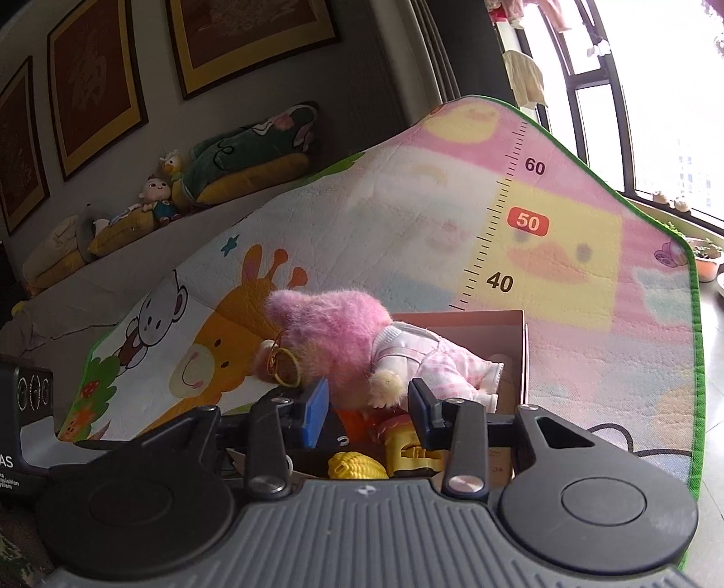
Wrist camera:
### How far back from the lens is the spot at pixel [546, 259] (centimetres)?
Its depth is about 38.4 centimetres.

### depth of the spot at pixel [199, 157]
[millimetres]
Close to 1049 millimetres.

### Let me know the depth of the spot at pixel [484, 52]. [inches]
30.0 inches.

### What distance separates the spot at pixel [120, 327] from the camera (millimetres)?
That's 682 millimetres.

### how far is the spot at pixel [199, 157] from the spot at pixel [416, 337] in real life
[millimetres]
1192 millimetres

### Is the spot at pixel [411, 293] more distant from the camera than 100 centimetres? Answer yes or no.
no

